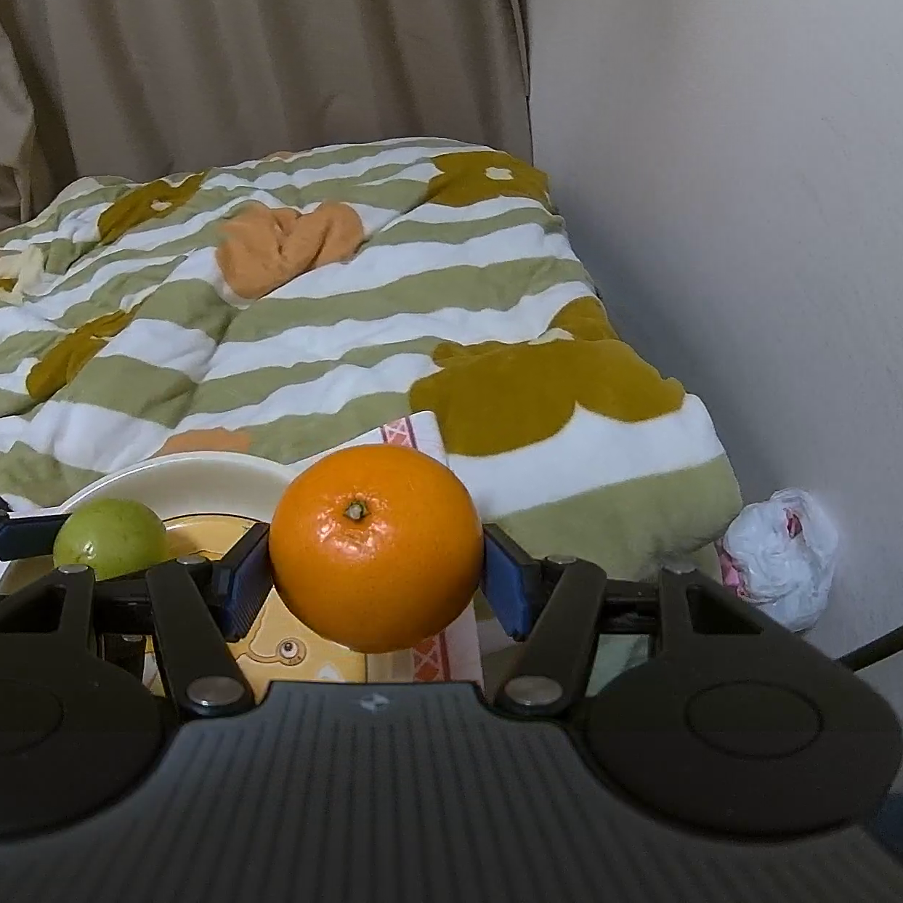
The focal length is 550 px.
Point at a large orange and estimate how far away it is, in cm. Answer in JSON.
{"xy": [374, 537], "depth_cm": 11.2}
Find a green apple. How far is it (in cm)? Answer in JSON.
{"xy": [116, 537], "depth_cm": 20.5}
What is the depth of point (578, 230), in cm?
97.4
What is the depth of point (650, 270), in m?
0.740
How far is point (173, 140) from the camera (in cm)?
115.6
